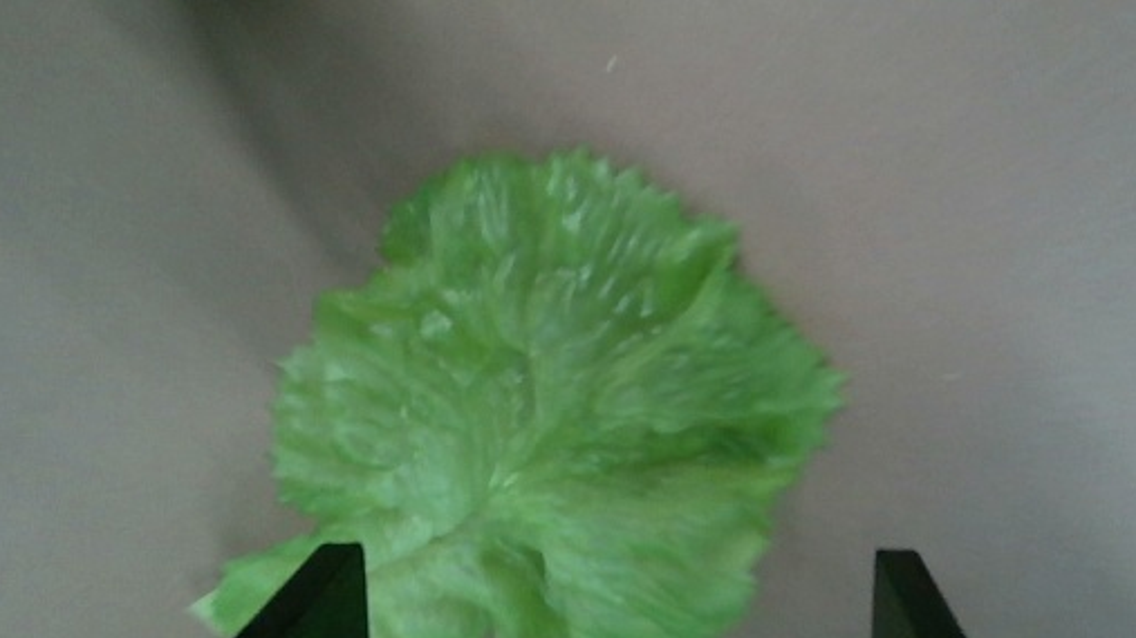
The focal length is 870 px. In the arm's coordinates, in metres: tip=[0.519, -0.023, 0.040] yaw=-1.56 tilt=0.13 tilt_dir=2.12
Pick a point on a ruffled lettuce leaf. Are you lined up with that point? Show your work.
Ruffled lettuce leaf: pixel (556, 417)
Spot straight below the gripper: (649, 496)
Gap right in the picture ≈ -0.021 m
Gap up in the picture ≈ 0.017 m
Picture right, in the arm's axes = (cos(yaw), sin(yaw)) = (cos(-1.56), sin(-1.56)) = (0.011, -1.000)
Picture up, in the arm's axes = (-sin(yaw), cos(yaw)) = (1.000, 0.011)
Move = gap right * picture right + gap up * picture up = -0.021 * (0.011, -1.000) + 0.017 * (1.000, 0.011) = (0.017, 0.021) m
Target = tip + move = (0.519, -0.023) + (0.017, 0.021) = (0.536, -0.002) m
Distance to move = sqrt(0.017^2 + 0.021^2) = 0.027 m
Lined up (within 0.02 m)? 0.027 >= 0.02, so no
